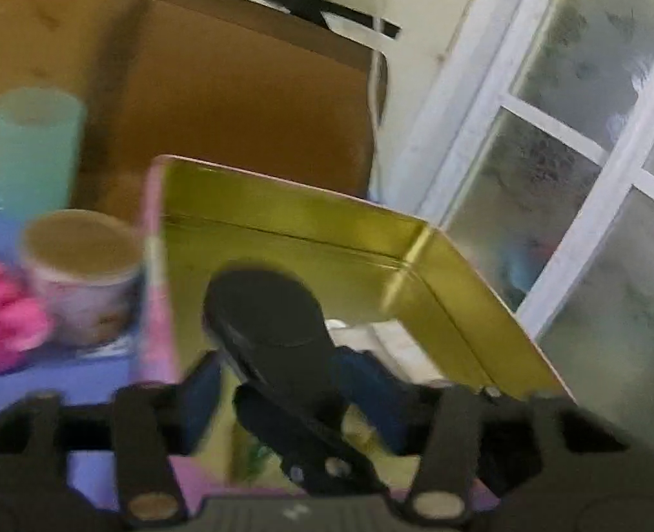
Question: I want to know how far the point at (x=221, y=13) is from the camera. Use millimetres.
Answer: ~416 millimetres

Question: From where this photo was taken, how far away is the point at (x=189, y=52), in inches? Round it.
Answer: ~16 inches

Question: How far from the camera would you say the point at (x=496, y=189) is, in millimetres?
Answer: ~630 millimetres

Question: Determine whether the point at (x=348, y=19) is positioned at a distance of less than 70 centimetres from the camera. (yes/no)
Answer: yes

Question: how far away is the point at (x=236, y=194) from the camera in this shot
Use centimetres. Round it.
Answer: ~43 centimetres

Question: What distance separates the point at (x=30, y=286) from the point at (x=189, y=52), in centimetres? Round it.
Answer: ~28 centimetres

